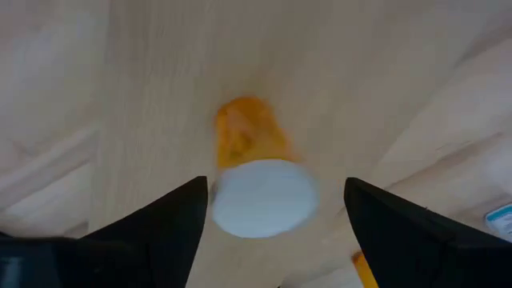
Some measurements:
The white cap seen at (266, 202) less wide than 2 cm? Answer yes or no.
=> no
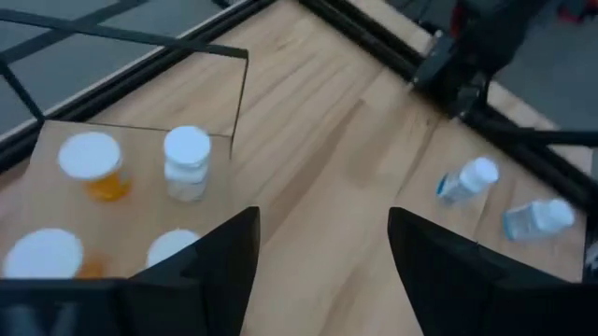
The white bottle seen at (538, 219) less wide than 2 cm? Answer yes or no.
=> no
